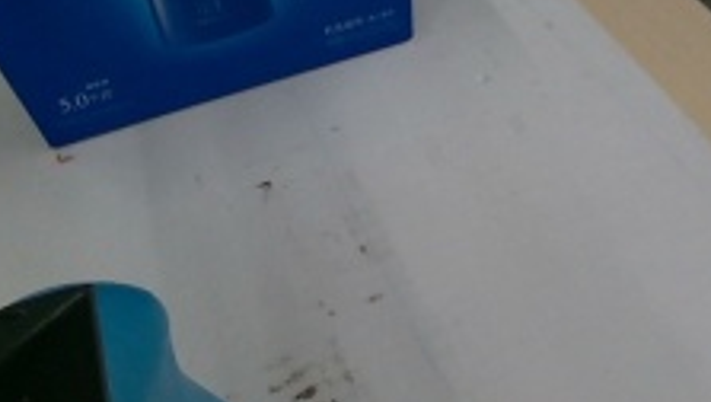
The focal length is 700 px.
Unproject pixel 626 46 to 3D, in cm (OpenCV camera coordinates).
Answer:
(18.7, -10.6, 48.2)

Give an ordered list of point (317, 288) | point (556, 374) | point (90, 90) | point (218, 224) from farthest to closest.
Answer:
point (90, 90), point (218, 224), point (317, 288), point (556, 374)

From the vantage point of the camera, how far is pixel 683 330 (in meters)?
0.321

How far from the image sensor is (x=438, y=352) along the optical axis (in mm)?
328

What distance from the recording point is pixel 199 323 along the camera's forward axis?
1.163 ft

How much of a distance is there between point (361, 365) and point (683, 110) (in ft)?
0.865

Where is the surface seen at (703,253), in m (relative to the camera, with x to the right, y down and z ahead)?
(0.178, 0.027, 0.347)

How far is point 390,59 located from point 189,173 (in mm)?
153

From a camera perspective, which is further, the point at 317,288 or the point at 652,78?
the point at 652,78

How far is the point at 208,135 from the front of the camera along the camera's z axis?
17.47 inches

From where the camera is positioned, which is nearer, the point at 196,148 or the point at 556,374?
the point at 556,374

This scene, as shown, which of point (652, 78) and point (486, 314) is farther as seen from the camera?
point (652, 78)

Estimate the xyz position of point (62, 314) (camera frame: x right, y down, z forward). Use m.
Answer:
(-0.035, 0.014, 0.083)

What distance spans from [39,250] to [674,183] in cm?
35.8

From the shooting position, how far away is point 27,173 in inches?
17.33

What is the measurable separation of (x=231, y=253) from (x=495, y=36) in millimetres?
234

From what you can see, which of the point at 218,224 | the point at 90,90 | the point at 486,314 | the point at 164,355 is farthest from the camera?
the point at 90,90

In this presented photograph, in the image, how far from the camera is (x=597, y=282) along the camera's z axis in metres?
0.343

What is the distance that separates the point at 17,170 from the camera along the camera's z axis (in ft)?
1.452

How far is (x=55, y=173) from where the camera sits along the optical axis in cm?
43.7

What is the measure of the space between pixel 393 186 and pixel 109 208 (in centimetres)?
16.7

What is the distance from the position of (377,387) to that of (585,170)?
0.174 m

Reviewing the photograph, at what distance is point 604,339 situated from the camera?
1.057 feet
